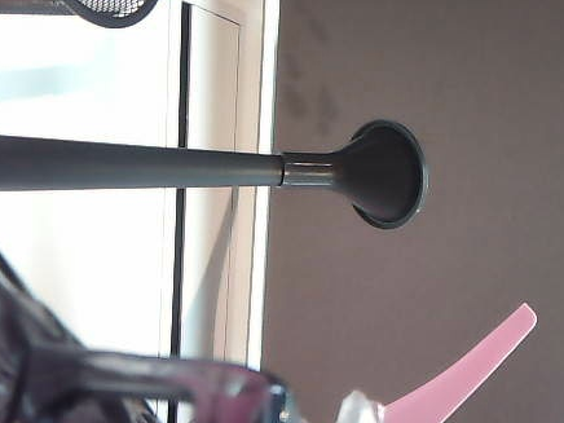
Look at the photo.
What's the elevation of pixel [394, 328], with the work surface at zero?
It's 16.5 cm up.

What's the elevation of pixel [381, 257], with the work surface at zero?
Its height is 14.6 cm.

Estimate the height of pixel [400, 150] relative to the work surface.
It's 22.8 cm up.

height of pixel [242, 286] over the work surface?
It's 0.0 cm up.

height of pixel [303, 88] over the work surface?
Its height is 5.1 cm.

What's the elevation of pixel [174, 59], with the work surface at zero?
It's 0.0 cm up.

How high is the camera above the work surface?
It's 29.8 cm up.

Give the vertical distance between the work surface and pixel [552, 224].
Its height is 30.2 cm.

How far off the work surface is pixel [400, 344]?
It's 17.3 cm up.

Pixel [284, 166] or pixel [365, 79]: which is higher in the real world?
Pixel [284, 166] is higher.

